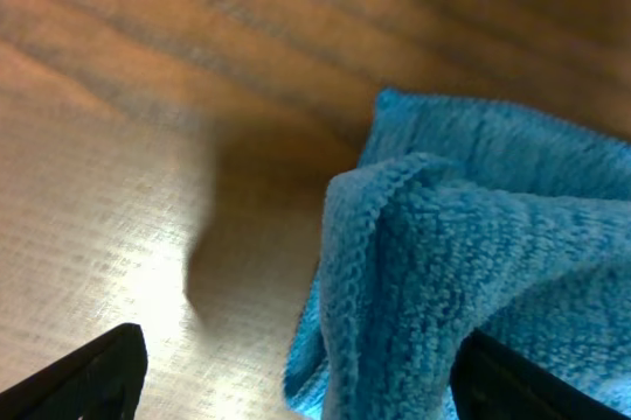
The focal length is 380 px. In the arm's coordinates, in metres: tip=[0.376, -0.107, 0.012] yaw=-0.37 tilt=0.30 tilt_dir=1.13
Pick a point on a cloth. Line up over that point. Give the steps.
Cloth: at (494, 219)
Going straight down, the gripper lands at: (289, 310)
Gap right in the image: about 0.049 m
Gap up in the image: about 0.032 m
Image right, in the arm's axes = (cos(yaw), sin(yaw)) = (cos(-0.37), sin(-0.37)) = (0.932, -0.362)
Image up, in the arm's axes = (-sin(yaw), cos(yaw)) = (0.362, 0.932)
Move = gap right * image right + gap up * image up = 0.049 * (0.932, -0.362) + 0.032 * (0.362, 0.932) = (0.057, 0.012) m
Goal = tip + move = (0.376, -0.107) + (0.057, 0.012) = (0.433, -0.095) m
Distance to move = sqrt(0.057^2 + 0.012^2) = 0.058 m
Lined up before the move (within 0.02 m)? 0.058 >= 0.02, so no
